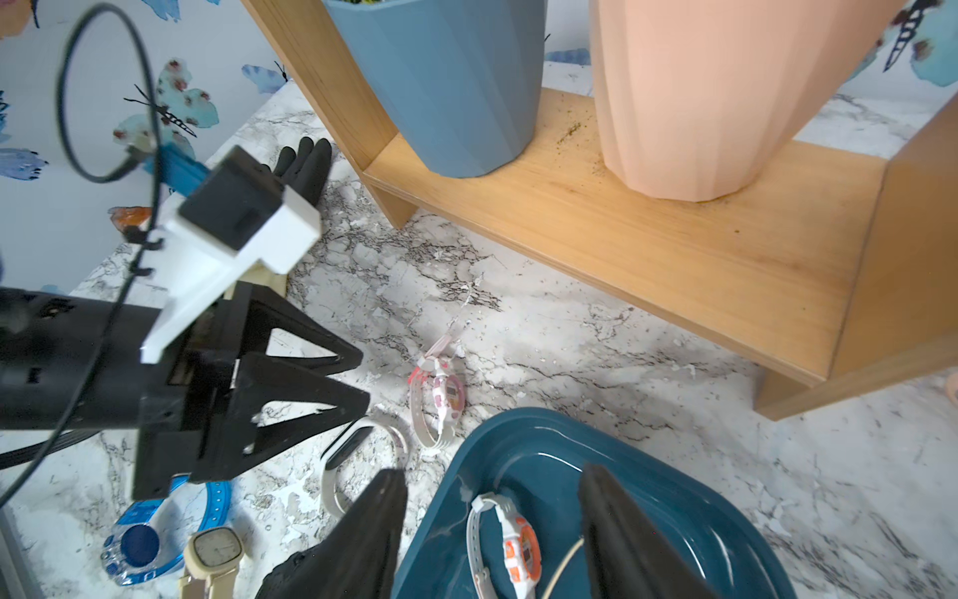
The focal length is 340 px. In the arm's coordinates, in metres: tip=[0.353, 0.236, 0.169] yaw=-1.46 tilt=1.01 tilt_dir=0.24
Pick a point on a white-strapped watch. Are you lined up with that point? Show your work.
White-strapped watch: pixel (520, 543)
Where the gripper would land, going straight down: (526, 502)
Offset right in the picture ≈ -0.002 m
Offset up in the picture ≈ -0.020 m
Picture right, in the arm's axes = (cos(yaw), sin(yaw)) = (cos(-1.46), sin(-1.46)) = (0.111, -0.994)
Picture up, in the arm's axes = (-sin(yaw), cos(yaw)) = (0.994, 0.111)
Move = offset right · picture right + offset up · picture up = -0.002 · (0.111, -0.994) + (-0.020) · (0.994, 0.111) = (-0.020, 0.000) m
New position = tip + move = (0.353, 0.236) + (-0.020, 0.000) = (0.333, 0.236) m
Length of the move = √((-0.020)² + 0.000²) = 0.02000 m
Lined up (within 0.02 m)? 0.02000 ≥ 0.02, so no
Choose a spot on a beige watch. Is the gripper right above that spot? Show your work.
Beige watch: pixel (214, 547)
Where the gripper would land, going straight down: (526, 502)
Offset right in the picture ≈ -0.225 m
Offset up in the picture ≈ -0.029 m
Picture right, in the arm's axes = (cos(yaw), sin(yaw)) = (cos(-1.46), sin(-1.46)) = (0.111, -0.994)
Picture up, in the arm's axes = (-sin(yaw), cos(yaw)) = (0.994, 0.111)
Move = offset right · picture right + offset up · picture up = -0.225 · (0.111, -0.994) + (-0.029) · (0.994, 0.111) = (-0.054, 0.220) m
New position = tip + move = (0.353, 0.236) + (-0.054, 0.220) = (0.299, 0.456) m
Length of the move = √((-0.054)² + 0.220²) = 0.227 m
Lined up (within 0.02 m)? 0.227 ≥ 0.02, so no
